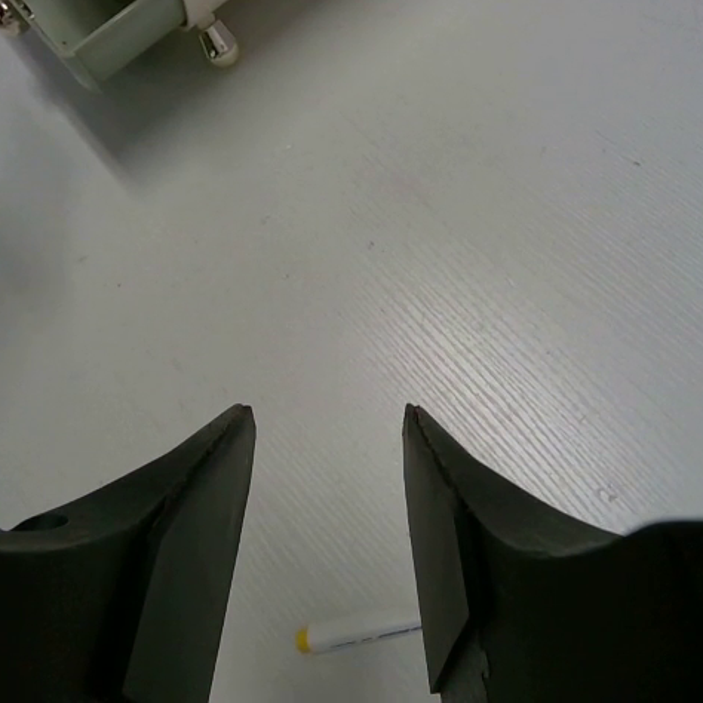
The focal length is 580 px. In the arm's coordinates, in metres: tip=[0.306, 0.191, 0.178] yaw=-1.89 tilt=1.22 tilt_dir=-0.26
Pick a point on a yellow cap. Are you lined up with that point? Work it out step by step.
Yellow cap: pixel (303, 632)
Where the gripper would land if lowered vertically: (388, 487)
Error right in the picture ~ -0.044 m
Error up in the picture ~ -0.071 m
Picture right, in the arm's axes = (cos(yaw), sin(yaw)) = (cos(-1.89), sin(-1.89)) = (-0.314, -0.949)
Picture up, in the arm's axes = (-sin(yaw), cos(yaw)) = (0.949, -0.314)
Move = error right * picture right + error up * picture up = -0.044 * (-0.314, -0.949) + (-0.071) * (0.949, -0.314) = (-0.054, 0.064) m
New position = tip + move = (0.306, 0.191) + (-0.054, 0.064) = (0.252, 0.255) m
Distance to move = sqrt((-0.054)**2 + 0.064**2) = 0.084 m
Lined up (within 0.02 m)? 0.084 >= 0.02, so no
